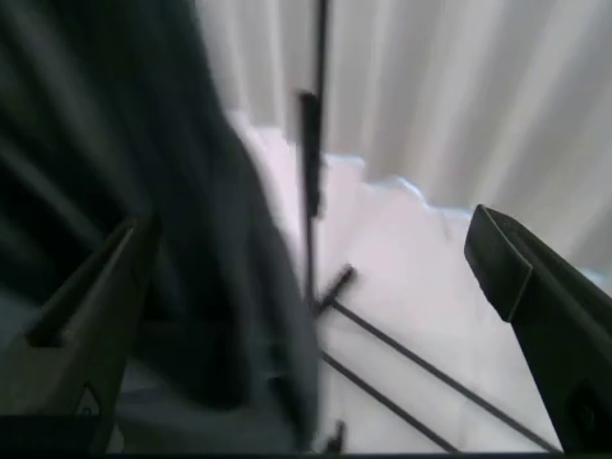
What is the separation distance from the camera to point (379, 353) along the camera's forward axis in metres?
1.143

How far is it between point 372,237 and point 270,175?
46.0 cm

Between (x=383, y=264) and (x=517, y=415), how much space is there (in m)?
0.533

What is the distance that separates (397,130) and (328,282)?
0.543 meters

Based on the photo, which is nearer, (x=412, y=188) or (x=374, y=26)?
(x=374, y=26)

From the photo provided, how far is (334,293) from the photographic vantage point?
1232 millimetres

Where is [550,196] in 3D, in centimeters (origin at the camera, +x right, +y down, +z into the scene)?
(67.5, -9.0, 115.9)

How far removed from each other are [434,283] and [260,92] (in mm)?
954

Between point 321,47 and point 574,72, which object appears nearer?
point 321,47

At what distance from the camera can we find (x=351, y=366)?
1121mm

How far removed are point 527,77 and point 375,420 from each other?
921 millimetres

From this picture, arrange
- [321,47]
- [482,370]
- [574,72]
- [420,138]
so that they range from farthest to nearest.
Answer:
1. [420,138]
2. [482,370]
3. [574,72]
4. [321,47]

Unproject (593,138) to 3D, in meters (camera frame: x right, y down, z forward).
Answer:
(0.672, -0.214, 0.981)

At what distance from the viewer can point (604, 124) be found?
945 mm

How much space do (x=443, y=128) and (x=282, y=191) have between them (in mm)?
584

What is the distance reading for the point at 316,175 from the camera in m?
0.723

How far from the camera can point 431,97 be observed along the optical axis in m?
1.228

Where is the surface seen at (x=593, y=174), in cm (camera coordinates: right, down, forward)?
(70.7, -13.7, 103.3)

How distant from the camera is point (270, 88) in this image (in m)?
1.553

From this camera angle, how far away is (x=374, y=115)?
4.336 feet

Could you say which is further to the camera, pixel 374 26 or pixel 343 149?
pixel 343 149

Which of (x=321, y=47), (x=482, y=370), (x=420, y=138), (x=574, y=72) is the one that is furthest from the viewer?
(x=420, y=138)

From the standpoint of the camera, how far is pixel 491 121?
1.133 meters
